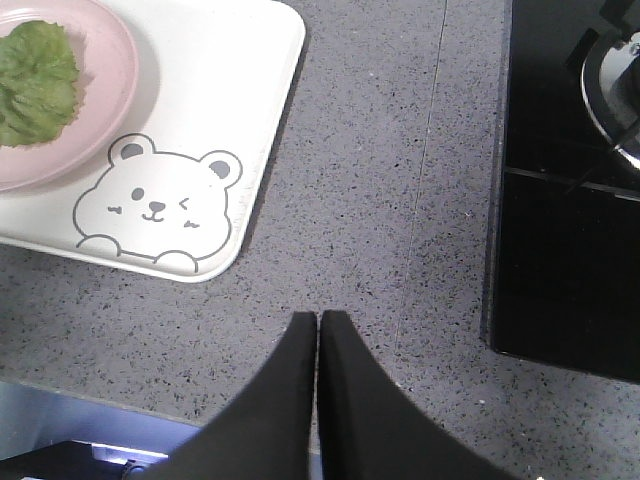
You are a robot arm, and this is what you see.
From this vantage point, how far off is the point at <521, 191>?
Around 37.1 centimeters.

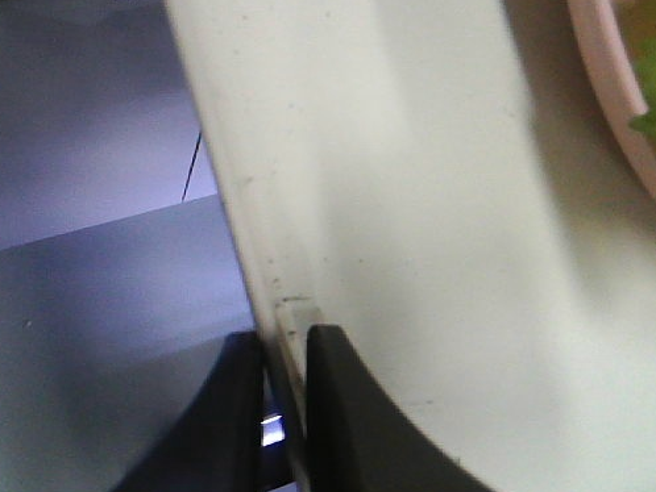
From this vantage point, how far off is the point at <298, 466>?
Around 11.7 centimeters.

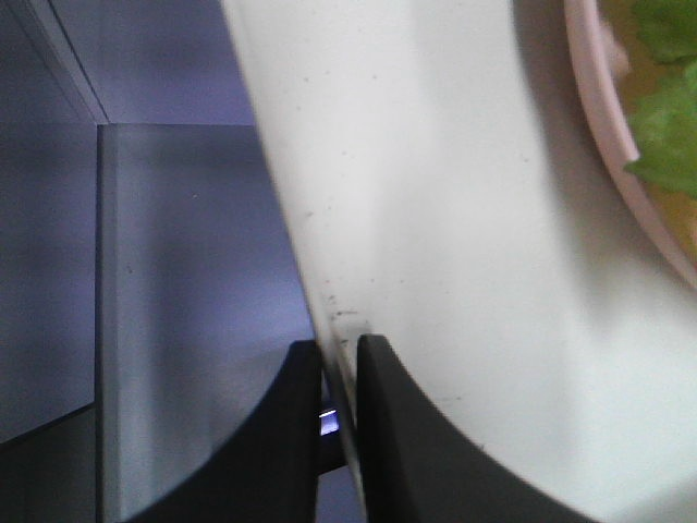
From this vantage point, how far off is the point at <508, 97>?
Around 14.7 centimeters.

